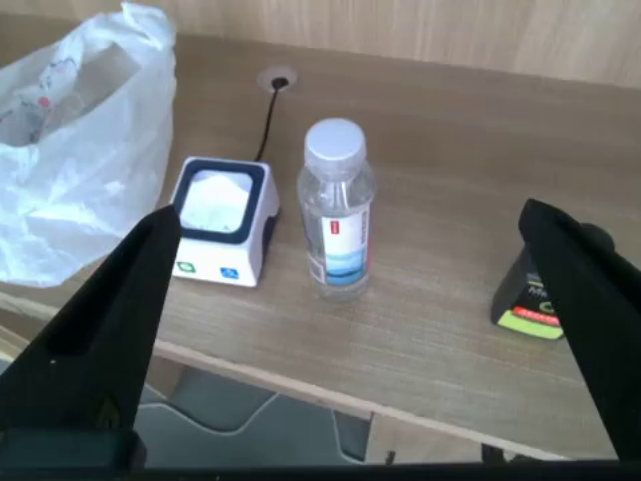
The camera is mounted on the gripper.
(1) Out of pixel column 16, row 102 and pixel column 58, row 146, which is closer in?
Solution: Pixel column 58, row 146
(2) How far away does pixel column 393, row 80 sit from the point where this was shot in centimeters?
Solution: About 59.0 cm
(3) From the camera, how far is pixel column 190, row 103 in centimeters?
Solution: About 59.5 cm
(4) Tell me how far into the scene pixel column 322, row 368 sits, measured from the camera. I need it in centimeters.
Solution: About 40.5 cm
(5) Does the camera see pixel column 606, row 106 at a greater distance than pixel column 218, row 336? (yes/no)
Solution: Yes
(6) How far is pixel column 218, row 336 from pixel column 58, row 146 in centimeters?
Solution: About 22.0 cm
